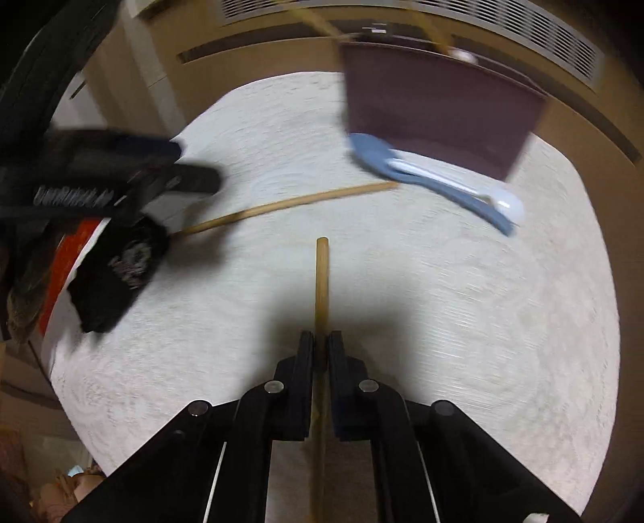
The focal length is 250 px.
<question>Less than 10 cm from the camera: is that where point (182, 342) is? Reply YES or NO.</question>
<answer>NO</answer>
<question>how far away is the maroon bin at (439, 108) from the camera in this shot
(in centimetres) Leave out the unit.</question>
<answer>14.9</answer>
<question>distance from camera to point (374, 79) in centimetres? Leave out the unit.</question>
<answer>14.7</answer>
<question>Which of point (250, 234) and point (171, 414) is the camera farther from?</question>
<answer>point (250, 234)</answer>
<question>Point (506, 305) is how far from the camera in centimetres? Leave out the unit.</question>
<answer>12.8</answer>
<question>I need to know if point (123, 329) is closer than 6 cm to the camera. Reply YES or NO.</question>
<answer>NO</answer>
